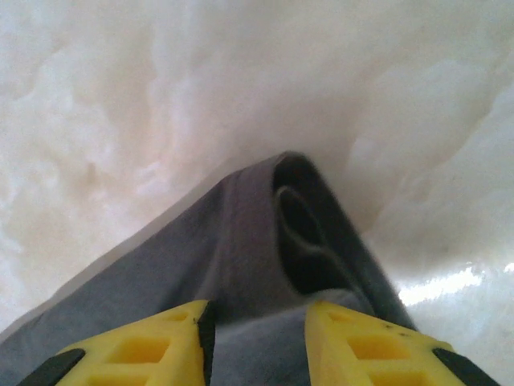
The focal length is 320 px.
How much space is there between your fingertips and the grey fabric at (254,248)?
The gap from the gripper tips to the grey fabric is around 20 millimetres.
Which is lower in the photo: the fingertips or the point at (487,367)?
The point at (487,367) is lower in the photo.
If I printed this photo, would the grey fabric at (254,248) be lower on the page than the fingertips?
No.
